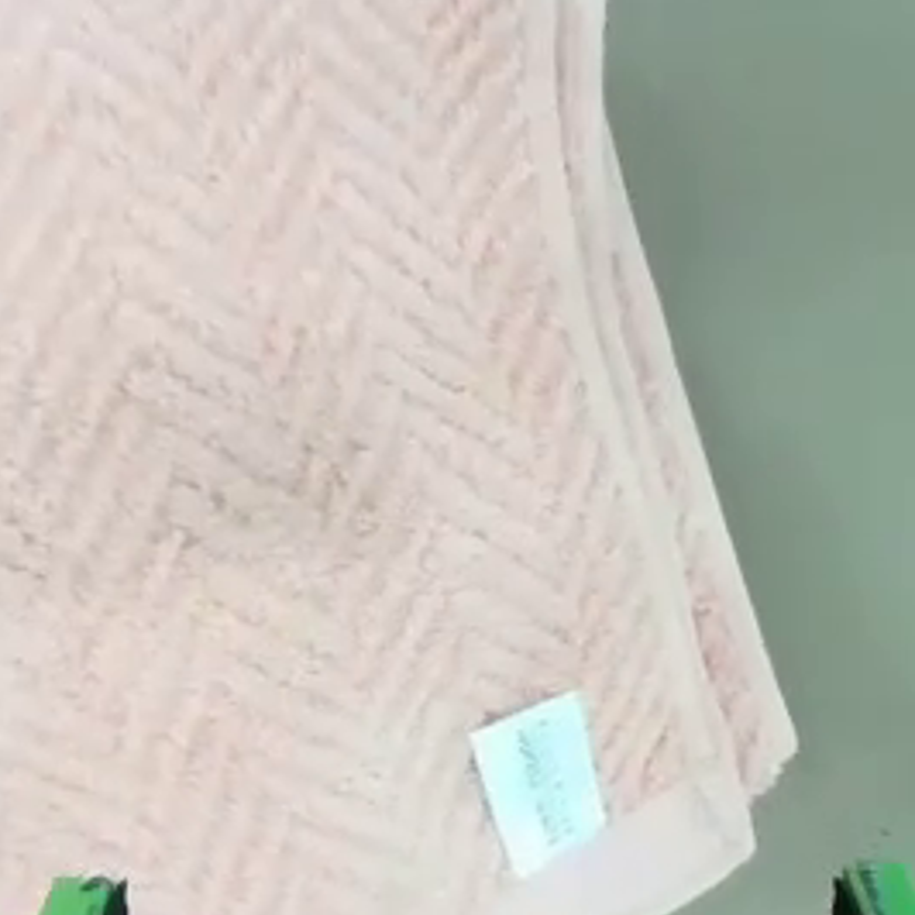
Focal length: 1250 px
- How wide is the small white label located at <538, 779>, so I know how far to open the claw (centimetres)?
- Around 2.7 cm, I'd say.
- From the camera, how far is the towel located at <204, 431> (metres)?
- The camera is 0.235 m from the towel located at <204, 431>.
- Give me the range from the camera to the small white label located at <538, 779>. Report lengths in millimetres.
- The camera is 271 mm from the small white label located at <538, 779>.
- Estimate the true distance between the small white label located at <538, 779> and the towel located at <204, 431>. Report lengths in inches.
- I get 4.1 in.
